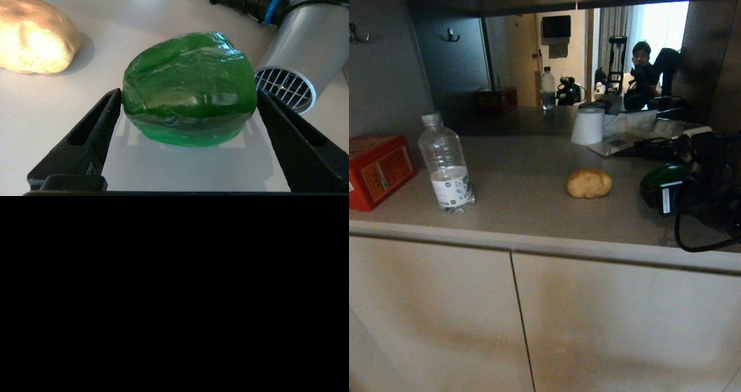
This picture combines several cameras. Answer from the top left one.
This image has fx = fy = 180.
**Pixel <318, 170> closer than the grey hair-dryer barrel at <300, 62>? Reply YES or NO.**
YES

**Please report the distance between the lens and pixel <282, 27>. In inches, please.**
6.9 in

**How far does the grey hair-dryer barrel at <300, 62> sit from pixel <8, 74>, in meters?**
0.251 m

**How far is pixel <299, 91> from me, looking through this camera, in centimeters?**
14.0 cm

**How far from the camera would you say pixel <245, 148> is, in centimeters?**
15.0 cm

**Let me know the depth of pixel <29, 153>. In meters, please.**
0.130 m

